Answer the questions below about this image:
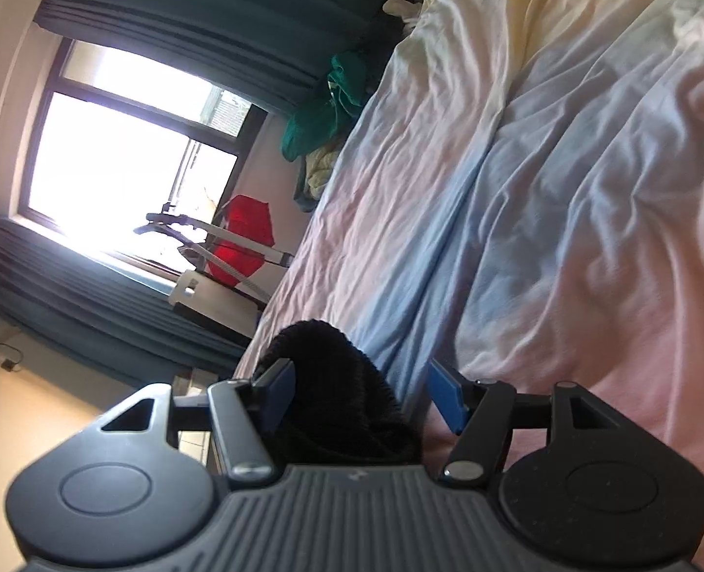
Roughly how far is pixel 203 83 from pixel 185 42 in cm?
32.1

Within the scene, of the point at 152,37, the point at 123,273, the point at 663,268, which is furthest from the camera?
the point at 123,273

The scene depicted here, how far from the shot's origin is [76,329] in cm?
197.5

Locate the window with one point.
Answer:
(110,158)

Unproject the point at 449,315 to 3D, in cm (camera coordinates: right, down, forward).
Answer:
(6.7, 2.0, 24.2)

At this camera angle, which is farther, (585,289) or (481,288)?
(481,288)

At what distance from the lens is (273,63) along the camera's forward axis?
5.097 ft

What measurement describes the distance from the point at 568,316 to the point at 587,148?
0.110 m

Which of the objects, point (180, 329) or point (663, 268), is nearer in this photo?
point (663, 268)

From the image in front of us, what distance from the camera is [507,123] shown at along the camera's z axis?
265mm

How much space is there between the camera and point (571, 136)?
0.190 m

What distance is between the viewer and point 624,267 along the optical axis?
0.434 ft

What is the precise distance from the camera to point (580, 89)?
193 mm

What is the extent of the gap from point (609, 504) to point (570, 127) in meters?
0.235

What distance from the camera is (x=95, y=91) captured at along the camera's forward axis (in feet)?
5.094

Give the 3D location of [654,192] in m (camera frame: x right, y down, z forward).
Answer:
(0.146, -0.046, 0.125)

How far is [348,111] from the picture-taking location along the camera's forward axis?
4.562ft

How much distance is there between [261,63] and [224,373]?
1.882m
